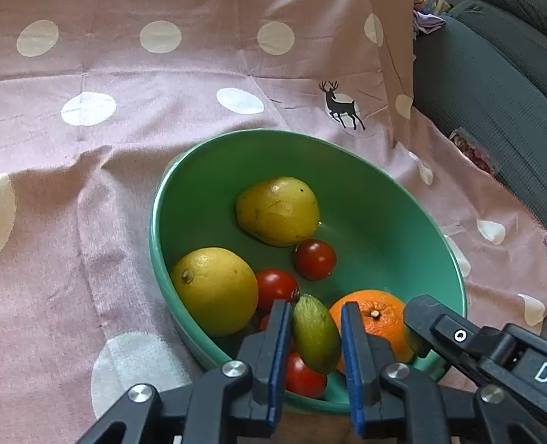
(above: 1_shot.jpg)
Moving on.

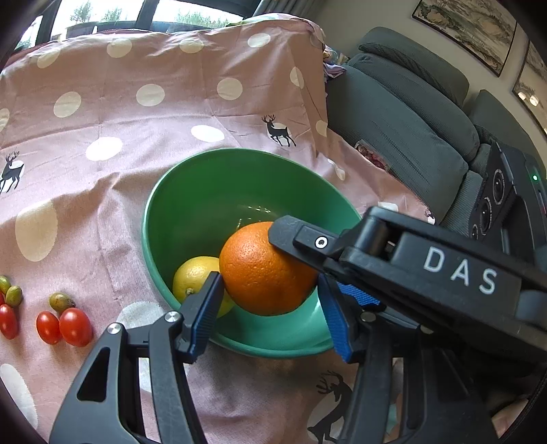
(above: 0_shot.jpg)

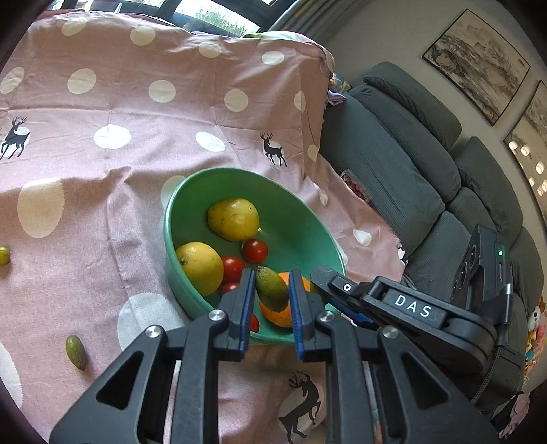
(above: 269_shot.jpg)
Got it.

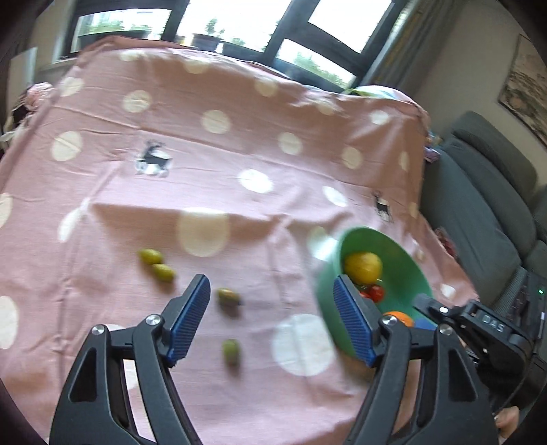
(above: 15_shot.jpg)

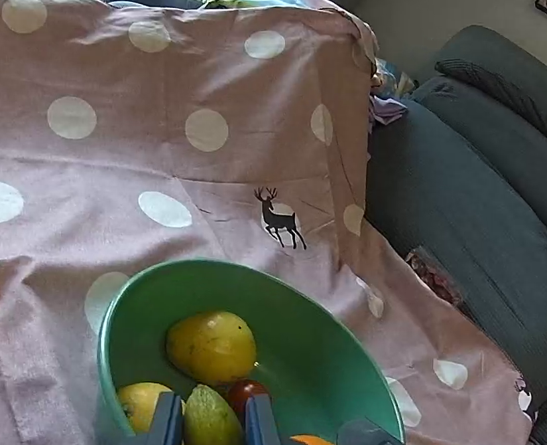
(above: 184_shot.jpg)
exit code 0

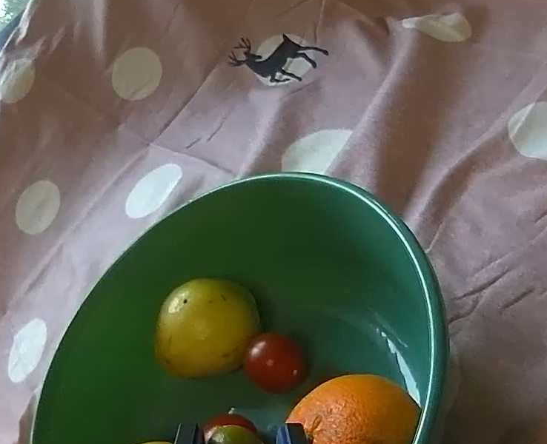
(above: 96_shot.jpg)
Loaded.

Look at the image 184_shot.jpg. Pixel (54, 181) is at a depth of 390 mm.
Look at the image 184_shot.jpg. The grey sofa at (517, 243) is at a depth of 690 mm.
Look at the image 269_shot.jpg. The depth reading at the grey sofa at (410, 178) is 639 mm.
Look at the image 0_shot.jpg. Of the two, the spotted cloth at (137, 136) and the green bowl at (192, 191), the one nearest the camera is the green bowl.
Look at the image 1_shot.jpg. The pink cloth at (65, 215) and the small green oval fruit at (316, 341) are 191 mm apart.
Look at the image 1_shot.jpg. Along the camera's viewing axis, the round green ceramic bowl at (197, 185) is 197 mm out.
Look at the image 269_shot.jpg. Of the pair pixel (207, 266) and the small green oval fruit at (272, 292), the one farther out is pixel (207, 266).
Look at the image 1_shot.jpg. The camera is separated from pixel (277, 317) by 109 mm.
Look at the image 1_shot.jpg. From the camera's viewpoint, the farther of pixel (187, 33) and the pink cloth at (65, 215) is pixel (187, 33).
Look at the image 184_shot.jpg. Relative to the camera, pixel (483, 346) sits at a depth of 596 mm.
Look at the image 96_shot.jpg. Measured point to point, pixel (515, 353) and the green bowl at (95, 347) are 216 mm apart.
